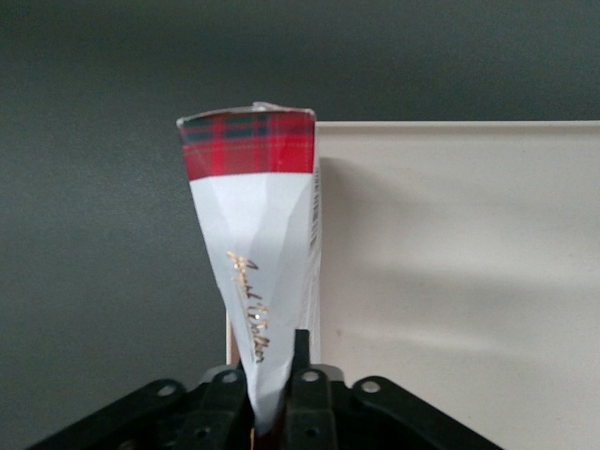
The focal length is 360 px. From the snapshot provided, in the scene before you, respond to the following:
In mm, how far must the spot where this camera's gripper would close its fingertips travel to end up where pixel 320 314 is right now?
72

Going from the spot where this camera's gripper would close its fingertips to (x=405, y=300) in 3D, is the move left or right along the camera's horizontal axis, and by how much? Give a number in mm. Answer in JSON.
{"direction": "right", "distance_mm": 77}

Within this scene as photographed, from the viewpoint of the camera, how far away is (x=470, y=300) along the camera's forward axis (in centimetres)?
22.7

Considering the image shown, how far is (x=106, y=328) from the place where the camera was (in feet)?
0.780

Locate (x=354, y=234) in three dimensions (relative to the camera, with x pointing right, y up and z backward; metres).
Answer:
(0.033, -0.003, -0.230)

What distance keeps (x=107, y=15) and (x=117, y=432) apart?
0.829 feet

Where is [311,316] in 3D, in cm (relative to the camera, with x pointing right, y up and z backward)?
(0.5, -4.9, -20.5)

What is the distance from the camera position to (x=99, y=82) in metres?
0.236

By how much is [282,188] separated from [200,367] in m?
0.167

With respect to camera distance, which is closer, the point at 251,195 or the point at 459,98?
the point at 251,195

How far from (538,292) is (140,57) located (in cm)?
29.5

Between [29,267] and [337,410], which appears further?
[29,267]

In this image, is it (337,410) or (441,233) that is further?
(441,233)

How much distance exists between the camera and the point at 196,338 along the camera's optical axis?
9.26 inches

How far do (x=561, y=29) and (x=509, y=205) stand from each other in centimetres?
11.3

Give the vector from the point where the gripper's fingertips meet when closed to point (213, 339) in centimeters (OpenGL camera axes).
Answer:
(-4.6, -1.9, -7.1)

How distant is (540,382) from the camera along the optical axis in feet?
0.740

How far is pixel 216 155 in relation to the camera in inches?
4.68

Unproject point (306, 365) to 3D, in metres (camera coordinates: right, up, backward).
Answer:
(0.001, -0.047, -0.126)

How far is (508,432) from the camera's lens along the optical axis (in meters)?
0.227

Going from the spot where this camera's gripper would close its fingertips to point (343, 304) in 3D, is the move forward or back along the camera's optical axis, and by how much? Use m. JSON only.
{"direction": "forward", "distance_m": 0.068}

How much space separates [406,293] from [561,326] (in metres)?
0.098

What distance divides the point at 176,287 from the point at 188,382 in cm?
6.3

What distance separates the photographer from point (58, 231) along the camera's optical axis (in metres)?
0.238

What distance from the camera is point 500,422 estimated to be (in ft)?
0.744
